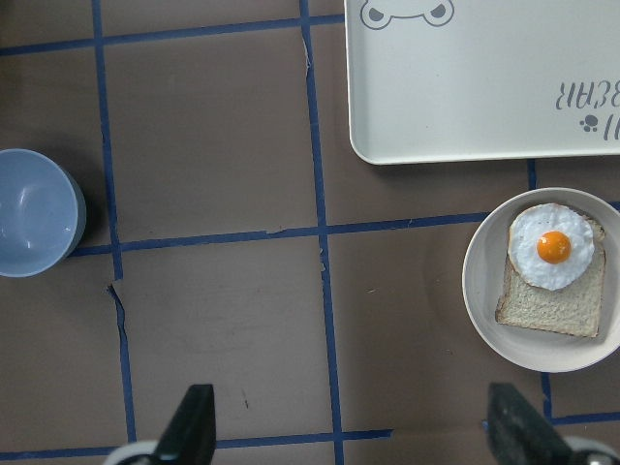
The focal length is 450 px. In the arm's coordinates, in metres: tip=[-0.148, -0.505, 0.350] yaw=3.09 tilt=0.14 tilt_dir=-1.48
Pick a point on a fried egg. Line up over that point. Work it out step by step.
Fried egg: pixel (549, 242)
Spot straight below the gripper: (333, 292)
Offset right in the picture ≈ 0.229 m
Offset up in the picture ≈ 0.052 m
Picture right, in the arm's axes = (cos(yaw), sin(yaw)) = (cos(3.09), sin(3.09)) = (-0.999, 0.052)
Picture up, in the arm's axes = (-sin(yaw), cos(yaw)) = (-0.052, -0.999)
Move = offset right * picture right + offset up * picture up = 0.229 * (-0.999, 0.052) + 0.052 * (-0.052, -0.999) = (-0.231, -0.040) m
Target = tip + move = (-0.148, -0.505) + (-0.231, -0.040) = (-0.379, -0.545) m
Length of the move = sqrt((-0.231)^2 + (-0.040)^2) = 0.234 m
Lined up before moving (within 0.02 m)? 0.234 >= 0.02, so no
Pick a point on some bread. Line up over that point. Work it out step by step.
Bread: pixel (569, 310)
Spot straight below the gripper: (333, 292)
Offset right in the picture ≈ 0.257 m
Offset up in the picture ≈ -0.023 m
Picture right, in the arm's axes = (cos(yaw), sin(yaw)) = (cos(3.09), sin(3.09)) = (-0.999, 0.052)
Picture up, in the arm's axes = (-sin(yaw), cos(yaw)) = (-0.052, -0.999)
Move = offset right * picture right + offset up * picture up = 0.257 * (-0.999, 0.052) + (-0.023) * (-0.052, -0.999) = (-0.256, 0.036) m
Target = tip + move = (-0.148, -0.505) + (-0.256, 0.036) = (-0.404, -0.469) m
Length of the move = sqrt((-0.256)^2 + 0.036^2) = 0.259 m
Lined up before moving (within 0.02 m)? 0.259 >= 0.02, so no
